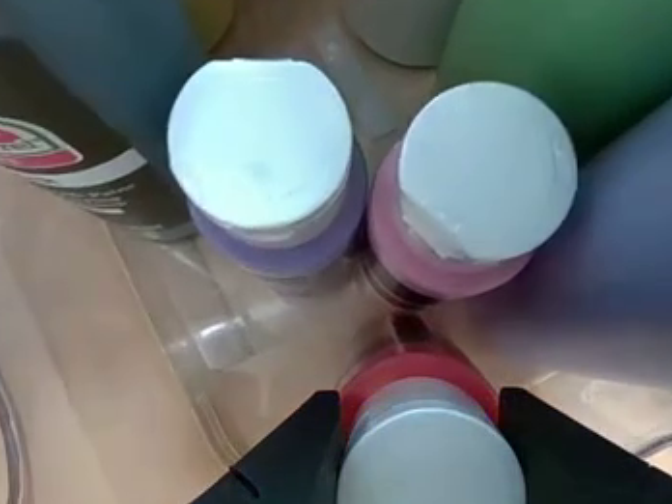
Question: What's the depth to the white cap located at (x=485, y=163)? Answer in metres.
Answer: The camera is 0.092 metres from the white cap located at (x=485, y=163).

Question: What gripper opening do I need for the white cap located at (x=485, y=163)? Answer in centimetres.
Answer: Probably around 2.6 centimetres.

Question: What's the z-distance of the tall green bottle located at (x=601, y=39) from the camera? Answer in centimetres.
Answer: I'd estimate 8.8 centimetres.

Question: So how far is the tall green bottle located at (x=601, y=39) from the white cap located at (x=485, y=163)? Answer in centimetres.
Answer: About 2.3 centimetres apart.

